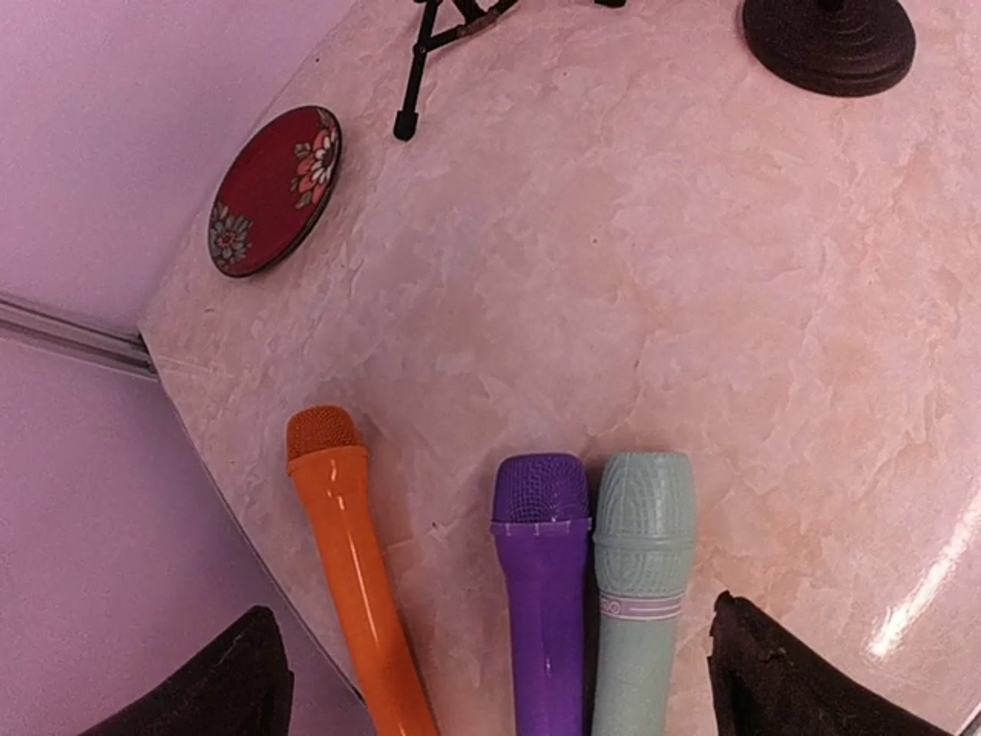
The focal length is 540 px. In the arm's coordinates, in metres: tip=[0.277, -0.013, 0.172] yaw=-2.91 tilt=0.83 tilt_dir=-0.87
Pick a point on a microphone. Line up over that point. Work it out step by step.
Microphone: at (646, 512)
Where the gripper would land: (639, 565)
Gap right in the picture ~ 0.004 m
Gap up in the picture ~ 0.022 m
Picture right, in the arm's axes = (cos(yaw), sin(yaw)) = (cos(-2.91), sin(-2.91)) = (-0.973, -0.230)
Picture up, in the arm's axes = (-sin(yaw), cos(yaw)) = (0.230, -0.973)
Move = gap right * picture right + gap up * picture up = 0.004 * (-0.973, -0.230) + 0.022 * (0.230, -0.973) = (0.001, -0.022) m
Goal = tip + move = (0.277, -0.013) + (0.001, -0.022) = (0.278, -0.035) m
Length of the move = sqrt(0.001**2 + (-0.022)**2) = 0.022 m
Lined up to begin with (within 0.02 m)? 0.022 >= 0.02, so no
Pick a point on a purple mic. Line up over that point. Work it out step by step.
Purple mic: at (543, 522)
Where the gripper would land: (639, 565)
Gap right in the picture ~ -0.038 m
Gap up in the picture ~ 0.019 m
Picture right, in the arm's axes = (cos(yaw), sin(yaw)) = (cos(-2.91), sin(-2.91)) = (-0.973, -0.230)
Picture up, in the arm's axes = (-sin(yaw), cos(yaw)) = (0.230, -0.973)
Move = gap right * picture right + gap up * picture up = -0.038 * (-0.973, -0.230) + 0.019 * (0.230, -0.973) = (0.041, -0.010) m
Goal = tip + move = (0.277, -0.013) + (0.041, -0.010) = (0.318, -0.023) m
Length of the move = sqrt(0.041**2 + (-0.010)**2) = 0.042 m
Lined up to begin with (within 0.02 m)? 0.042 >= 0.02, so no
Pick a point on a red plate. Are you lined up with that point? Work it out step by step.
Red plate: at (278, 187)
Where the gripper would land: (639, 565)
Gap right in the picture ~ -0.274 m
Gap up in the picture ~ 0.284 m
Picture right, in the arm's axes = (cos(yaw), sin(yaw)) = (cos(-2.91), sin(-2.91)) = (-0.973, -0.230)
Picture up, in the arm's axes = (-sin(yaw), cos(yaw)) = (0.230, -0.973)
Move = gap right * picture right + gap up * picture up = -0.274 * (-0.973, -0.230) + 0.284 * (0.230, -0.973) = (0.332, -0.213) m
Goal = tip + move = (0.277, -0.013) + (0.332, -0.213) = (0.609, -0.226) m
Length of the move = sqrt(0.332**2 + (-0.213)**2) = 0.394 m
Lined up (within 0.02 m)? 0.394 >= 0.02, so no
